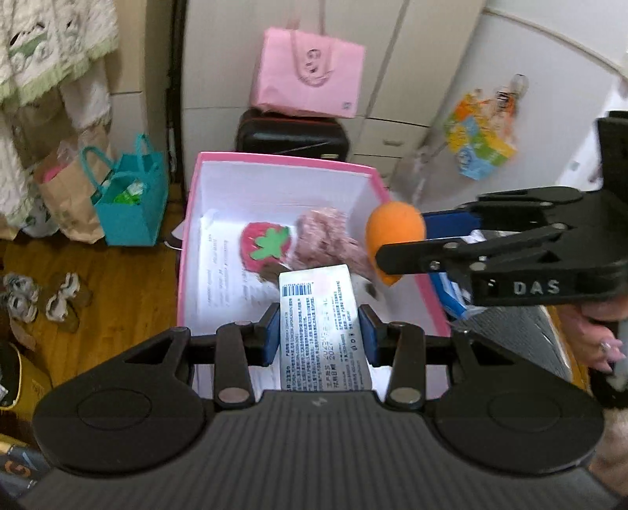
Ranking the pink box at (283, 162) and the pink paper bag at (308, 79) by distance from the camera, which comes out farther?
The pink paper bag
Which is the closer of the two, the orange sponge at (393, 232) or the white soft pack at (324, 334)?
The white soft pack
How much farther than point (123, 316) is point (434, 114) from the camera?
30.8 centimeters
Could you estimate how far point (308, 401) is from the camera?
5.6 centimeters
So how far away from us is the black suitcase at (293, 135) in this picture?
82.6 centimeters
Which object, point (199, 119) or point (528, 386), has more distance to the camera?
Point (199, 119)
